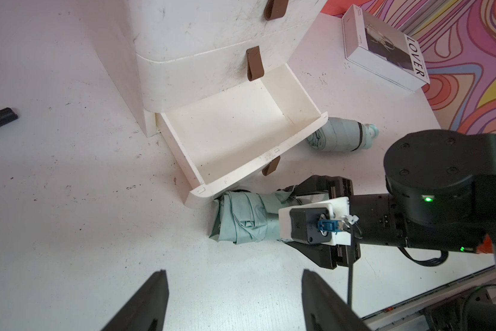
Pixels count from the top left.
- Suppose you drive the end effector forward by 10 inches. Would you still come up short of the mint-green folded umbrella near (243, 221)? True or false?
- false
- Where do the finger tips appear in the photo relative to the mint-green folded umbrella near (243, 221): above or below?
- below
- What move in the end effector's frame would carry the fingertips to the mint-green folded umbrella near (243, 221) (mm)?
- right: 13 millimeters; down: 89 millimeters; forward: 145 millimeters
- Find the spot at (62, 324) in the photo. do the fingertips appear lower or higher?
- higher
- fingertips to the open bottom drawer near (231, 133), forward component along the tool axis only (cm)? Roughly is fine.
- around 28 centimeters
